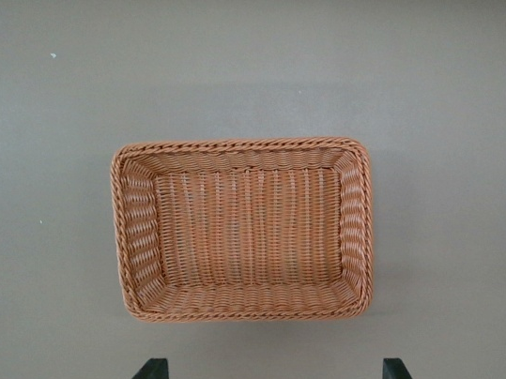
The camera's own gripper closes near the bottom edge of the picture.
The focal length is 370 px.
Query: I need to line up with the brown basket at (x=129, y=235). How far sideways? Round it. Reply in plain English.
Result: From here, 0.22 m left.
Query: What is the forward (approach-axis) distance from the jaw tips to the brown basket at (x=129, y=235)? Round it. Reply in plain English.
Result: Roughly 0.33 m.
